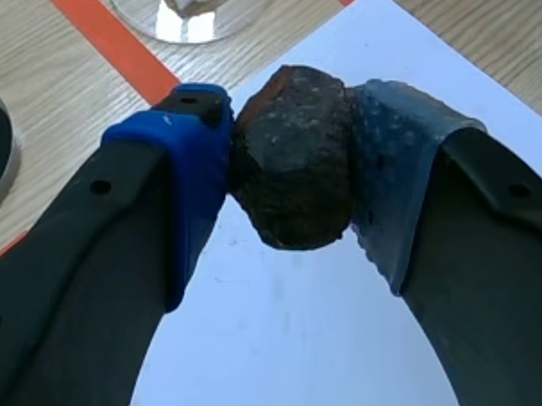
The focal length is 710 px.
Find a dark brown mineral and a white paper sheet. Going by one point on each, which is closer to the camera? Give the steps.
Dark brown mineral: at (290, 154), depth: about 12.4 cm
White paper sheet: at (296, 405), depth: about 28.0 cm
Depths: 12.4 < 28.0
Closer to the camera: dark brown mineral
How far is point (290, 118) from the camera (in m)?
0.12
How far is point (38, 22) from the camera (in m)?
0.38
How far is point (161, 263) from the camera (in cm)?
11.8
